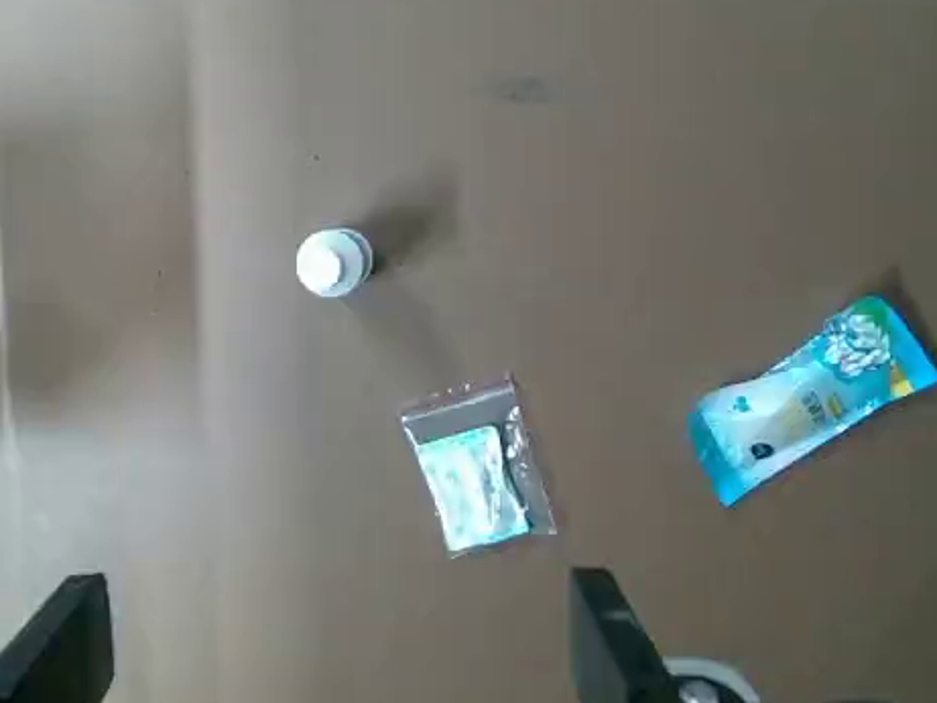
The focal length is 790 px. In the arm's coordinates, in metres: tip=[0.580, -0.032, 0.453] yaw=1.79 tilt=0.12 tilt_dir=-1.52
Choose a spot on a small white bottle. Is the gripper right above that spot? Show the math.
Small white bottle: pixel (334, 259)
Spot straight below the gripper: (449, 318)
Offset right in the picture ~ -0.069 m
Offset up in the picture ~ 0.048 m
Picture right, in the arm's axes = (cos(yaw), sin(yaw)) = (cos(1.79), sin(1.79)) = (-0.217, 0.976)
Picture up, in the arm's axes = (-sin(yaw), cos(yaw)) = (-0.976, -0.217)
Move = offset right * picture right + offset up * picture up = -0.069 * (-0.217, 0.976) + 0.048 * (-0.976, -0.217) = (-0.032, -0.078) m
Goal = tip + move = (0.580, -0.032) + (-0.032, -0.078) = (0.548, -0.110) m
Distance to move = sqrt((-0.032)**2 + (-0.078)**2) = 0.084 m
Lined up (within 0.02 m)? 0.084 >= 0.02, so no
